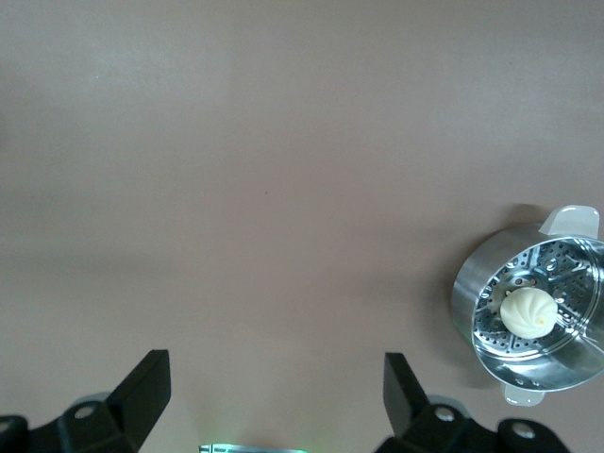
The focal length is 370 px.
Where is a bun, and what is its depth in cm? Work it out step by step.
Position in the image: (528, 310)
Edges: (528, 287), (528, 339)
Apparent span = 339 − 287 = 52 px
Physical span ≈ 8.0 cm
Distance = focal length × physical span / apparent span = 370 × 8.0 / 52 = 56.9 cm
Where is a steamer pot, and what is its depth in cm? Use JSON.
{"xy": [471, 304], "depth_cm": 51.0}
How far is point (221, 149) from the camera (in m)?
0.519
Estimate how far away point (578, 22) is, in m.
0.480
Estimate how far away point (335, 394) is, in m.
0.629
